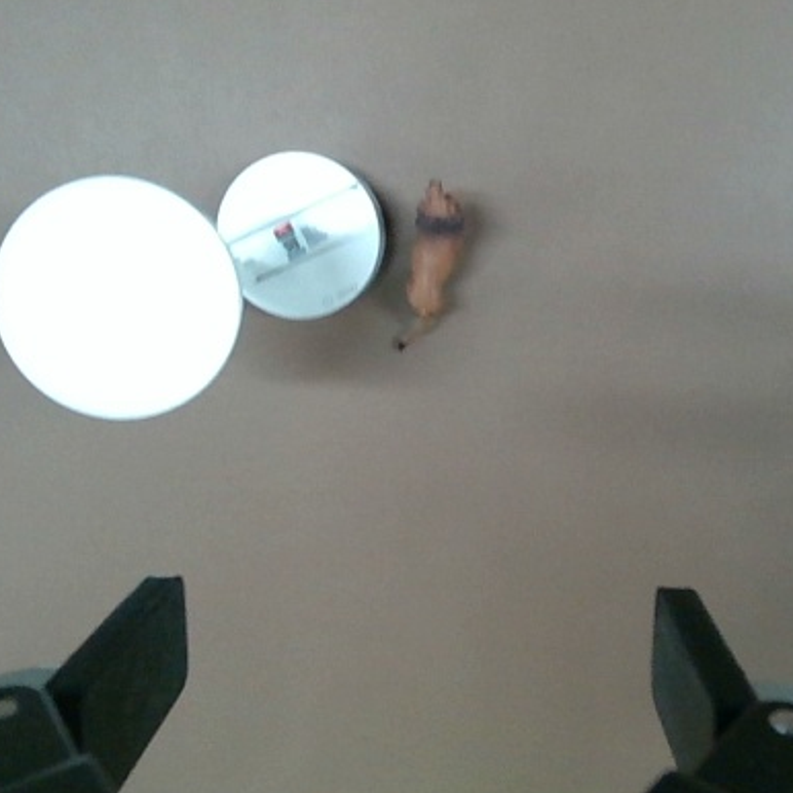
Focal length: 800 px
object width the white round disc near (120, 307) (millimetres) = 115
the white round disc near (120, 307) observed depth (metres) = 0.389
